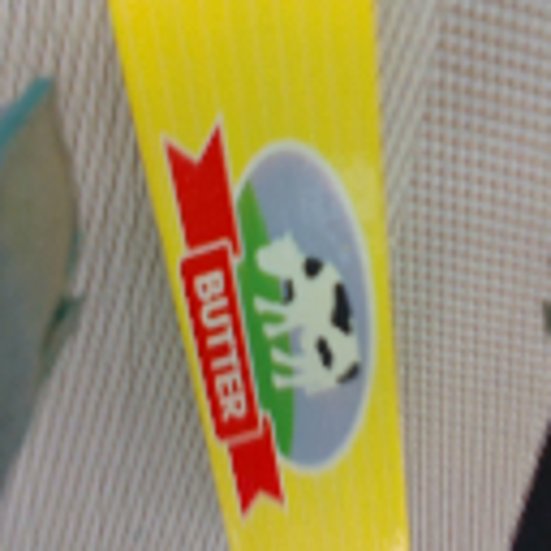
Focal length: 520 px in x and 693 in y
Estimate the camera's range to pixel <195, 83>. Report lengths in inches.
3.0 inches.

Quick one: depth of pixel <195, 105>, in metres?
0.077 metres.

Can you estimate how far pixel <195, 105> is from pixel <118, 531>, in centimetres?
9.5 centimetres.

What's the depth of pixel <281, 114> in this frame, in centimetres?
7.6 centimetres.

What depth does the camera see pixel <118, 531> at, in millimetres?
137 millimetres.

